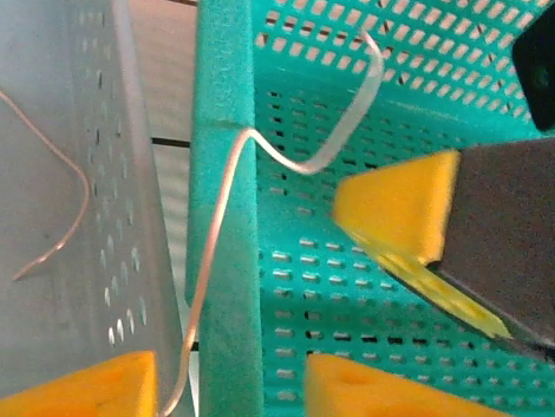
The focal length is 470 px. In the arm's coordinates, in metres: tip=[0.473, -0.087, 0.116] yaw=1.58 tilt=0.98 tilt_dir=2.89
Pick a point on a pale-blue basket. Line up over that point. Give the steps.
Pale-blue basket: at (124, 228)
Where the gripper would land: (222, 379)
Offset right in the image ≈ -0.018 m
Offset up in the image ≈ 0.049 m
Image right, in the arm's axes = (cos(yaw), sin(yaw)) = (cos(1.58), sin(1.58)) = (-0.009, 1.000)
Image up, in the arm's axes = (-sin(yaw), cos(yaw)) = (-1.000, -0.009)
Move = offset right × image right + offset up × image up = -0.018 × (-0.009, 1.000) + 0.049 × (-1.000, -0.009) = (-0.049, -0.018) m
Target = tip + move = (0.473, -0.087) + (-0.049, -0.018) = (0.424, -0.105) m
Length of the move = √((-0.049)² + (-0.018)²) = 0.052 m
Lined up before the move (within 0.02 m)? 0.052 ≥ 0.02, so no
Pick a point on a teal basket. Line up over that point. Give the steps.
Teal basket: at (227, 275)
Where the gripper would land: (222, 379)
Offset right in the image ≈ 0.001 m
Offset up in the image ≈ 0.023 m
Image right, in the arm's axes = (cos(yaw), sin(yaw)) = (cos(1.58), sin(1.58)) = (-0.009, 1.000)
Image up, in the arm's axes = (-sin(yaw), cos(yaw)) = (-1.000, -0.009)
Move = offset right × image right + offset up × image up = 0.001 × (-0.009, 1.000) + 0.023 × (-1.000, -0.009) = (-0.023, 0.001) m
Target = tip + move = (0.473, -0.087) + (-0.023, 0.001) = (0.450, -0.086) m
Length of the move = √((-0.023)² + 0.001²) = 0.023 m
Lined up before the move (within 0.02 m)? 0.023 ≥ 0.02, so no
